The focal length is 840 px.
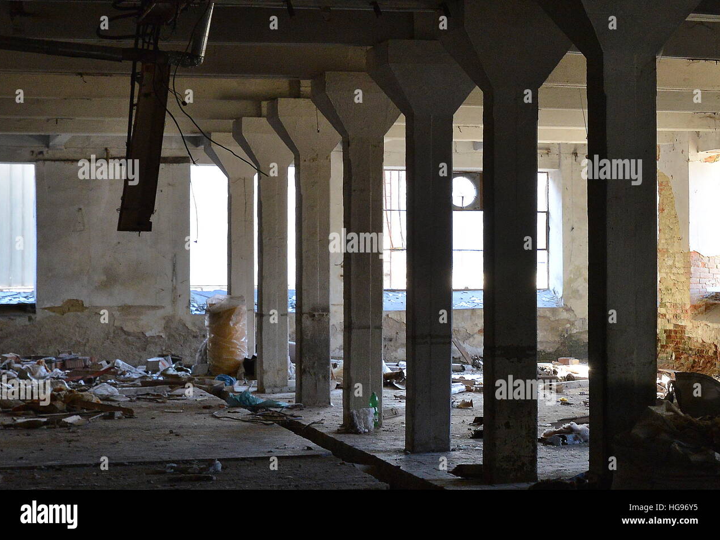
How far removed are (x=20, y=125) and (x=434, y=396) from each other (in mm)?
10119

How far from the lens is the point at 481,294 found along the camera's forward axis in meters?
19.3

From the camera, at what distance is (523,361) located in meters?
6.96

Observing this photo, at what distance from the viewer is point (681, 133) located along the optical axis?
17.0 metres

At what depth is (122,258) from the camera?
58.1ft

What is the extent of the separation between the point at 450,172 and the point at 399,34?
1.48 m

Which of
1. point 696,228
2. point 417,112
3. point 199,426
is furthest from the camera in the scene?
point 696,228

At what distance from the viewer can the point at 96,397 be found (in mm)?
11856

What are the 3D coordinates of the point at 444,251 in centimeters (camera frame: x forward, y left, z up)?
(838, -84, 18)

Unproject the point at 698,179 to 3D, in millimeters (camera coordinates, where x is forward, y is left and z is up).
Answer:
(16976, -6799, 1810)

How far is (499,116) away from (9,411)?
799 centimetres

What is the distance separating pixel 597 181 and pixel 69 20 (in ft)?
18.9

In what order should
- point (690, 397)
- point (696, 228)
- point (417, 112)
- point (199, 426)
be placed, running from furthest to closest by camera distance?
point (696, 228) > point (199, 426) > point (417, 112) > point (690, 397)

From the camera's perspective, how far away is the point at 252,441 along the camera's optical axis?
30.1ft

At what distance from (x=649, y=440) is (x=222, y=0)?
523 centimetres

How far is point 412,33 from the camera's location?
842 cm

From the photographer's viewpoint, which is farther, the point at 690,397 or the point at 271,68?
the point at 271,68

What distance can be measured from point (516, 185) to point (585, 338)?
13.7 metres

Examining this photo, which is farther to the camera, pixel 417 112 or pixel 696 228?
pixel 696 228

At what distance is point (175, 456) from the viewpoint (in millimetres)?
8178

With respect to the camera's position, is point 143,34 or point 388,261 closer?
point 143,34

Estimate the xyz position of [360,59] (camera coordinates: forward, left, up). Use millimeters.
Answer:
(10281, 0, 2562)

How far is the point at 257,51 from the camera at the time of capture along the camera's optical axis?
1031 cm
